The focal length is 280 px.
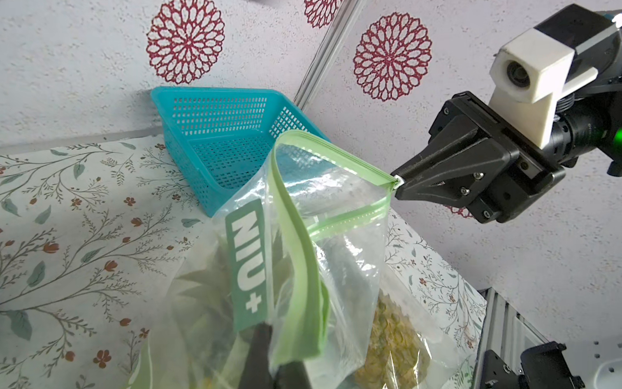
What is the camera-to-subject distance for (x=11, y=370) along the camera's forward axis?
241mm

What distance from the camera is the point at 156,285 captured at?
355mm

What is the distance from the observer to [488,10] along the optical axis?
2.083ft

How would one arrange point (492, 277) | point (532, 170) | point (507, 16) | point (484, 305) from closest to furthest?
point (532, 170) < point (507, 16) < point (484, 305) < point (492, 277)

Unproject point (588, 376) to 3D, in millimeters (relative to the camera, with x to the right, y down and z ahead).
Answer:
(363, 223, 423)

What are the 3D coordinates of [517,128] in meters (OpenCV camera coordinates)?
(0.158, -0.049, 0.232)

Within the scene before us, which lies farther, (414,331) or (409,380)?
(414,331)

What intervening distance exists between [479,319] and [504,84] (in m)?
0.610

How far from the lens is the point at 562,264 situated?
690 millimetres

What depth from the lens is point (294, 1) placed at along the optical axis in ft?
1.983

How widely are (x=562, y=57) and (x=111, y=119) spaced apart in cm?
60.7

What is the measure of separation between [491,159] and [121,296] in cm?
40.9

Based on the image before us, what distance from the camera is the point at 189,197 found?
46.9cm

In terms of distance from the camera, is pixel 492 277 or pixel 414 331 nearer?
pixel 414 331

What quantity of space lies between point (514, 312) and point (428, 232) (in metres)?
0.248

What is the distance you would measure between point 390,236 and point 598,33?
0.566m

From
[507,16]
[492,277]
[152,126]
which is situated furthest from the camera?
[492,277]

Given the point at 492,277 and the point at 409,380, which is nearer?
the point at 409,380

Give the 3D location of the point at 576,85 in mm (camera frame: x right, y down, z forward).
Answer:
(161, -63, 187)

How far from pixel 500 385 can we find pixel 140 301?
1.919 ft

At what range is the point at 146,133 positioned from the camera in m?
0.530

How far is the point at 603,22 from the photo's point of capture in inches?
6.54

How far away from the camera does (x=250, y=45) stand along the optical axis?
1.966 ft
